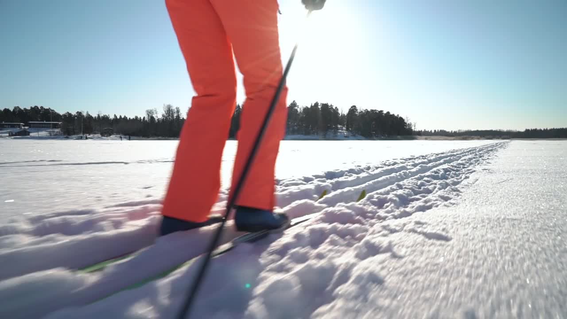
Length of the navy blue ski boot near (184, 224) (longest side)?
28 cm
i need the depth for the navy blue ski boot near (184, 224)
141 cm
